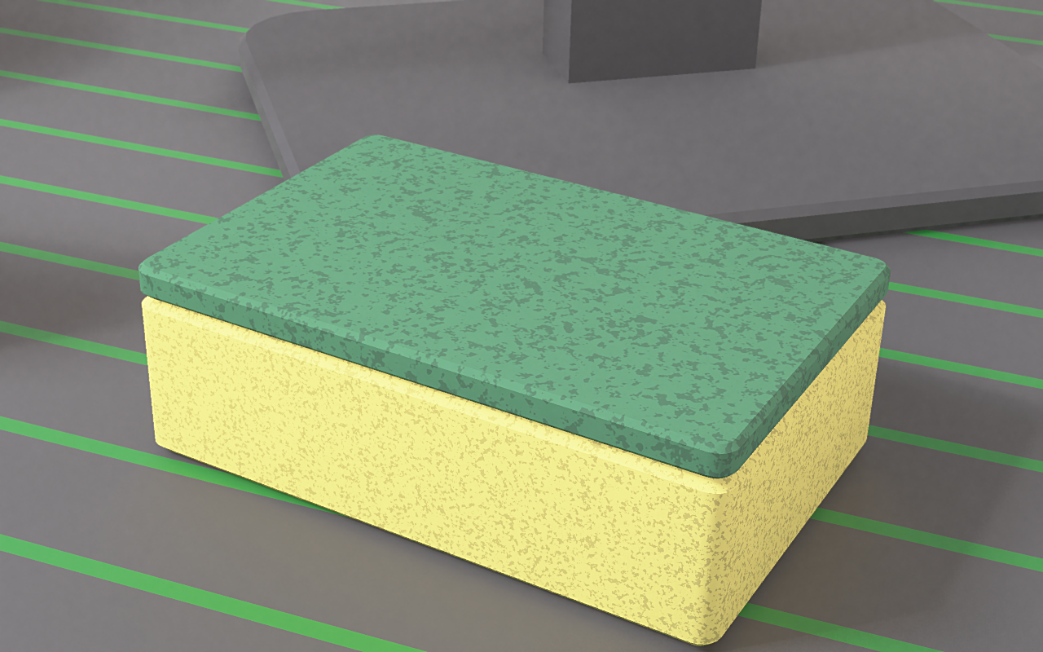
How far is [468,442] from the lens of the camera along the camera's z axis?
0.26 m

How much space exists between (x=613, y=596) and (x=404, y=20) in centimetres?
27.4

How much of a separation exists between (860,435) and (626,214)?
0.06 m

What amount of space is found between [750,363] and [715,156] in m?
0.15

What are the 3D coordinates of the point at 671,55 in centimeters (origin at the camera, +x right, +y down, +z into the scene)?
(4.1, -7.5, 45.5)

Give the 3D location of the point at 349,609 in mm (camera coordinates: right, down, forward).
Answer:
(-28, 45, 266)

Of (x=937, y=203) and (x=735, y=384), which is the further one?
(x=937, y=203)

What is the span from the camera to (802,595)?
0.27 meters

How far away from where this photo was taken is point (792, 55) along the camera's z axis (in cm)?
47.5

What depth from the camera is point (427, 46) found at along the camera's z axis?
47.5 cm

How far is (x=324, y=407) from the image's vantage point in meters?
0.28

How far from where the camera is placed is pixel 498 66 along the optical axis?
46.2 cm

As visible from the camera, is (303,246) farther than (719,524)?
Yes

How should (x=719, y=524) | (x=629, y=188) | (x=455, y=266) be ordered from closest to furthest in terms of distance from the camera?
(x=719, y=524) < (x=455, y=266) < (x=629, y=188)

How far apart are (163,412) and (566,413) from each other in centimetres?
8.6

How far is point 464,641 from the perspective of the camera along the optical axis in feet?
0.85

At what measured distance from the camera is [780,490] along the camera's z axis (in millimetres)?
266
